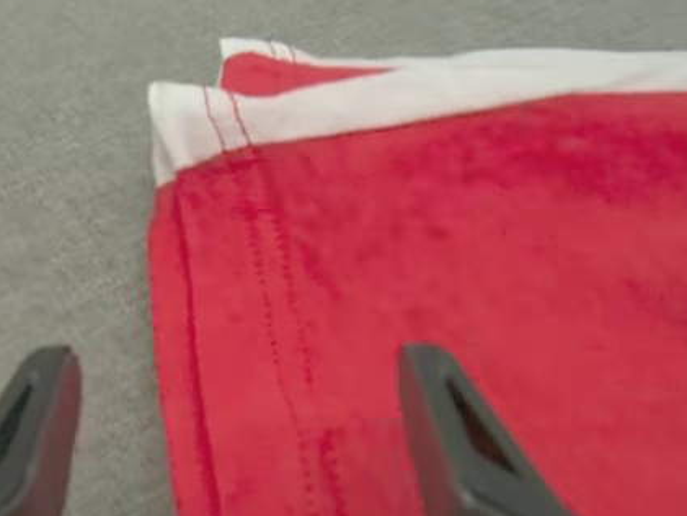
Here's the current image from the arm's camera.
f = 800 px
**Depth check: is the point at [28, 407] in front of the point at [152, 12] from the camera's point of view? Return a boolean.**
true

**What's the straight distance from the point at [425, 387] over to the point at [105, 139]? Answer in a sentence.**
It's about 4.9 inches.

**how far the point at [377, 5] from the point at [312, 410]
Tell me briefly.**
5.9 inches or so.

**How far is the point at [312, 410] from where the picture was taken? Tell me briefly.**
5.1 inches.

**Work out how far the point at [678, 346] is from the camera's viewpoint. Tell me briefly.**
5.5 inches or so.

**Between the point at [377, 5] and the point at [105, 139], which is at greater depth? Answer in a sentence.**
That would be the point at [377, 5].

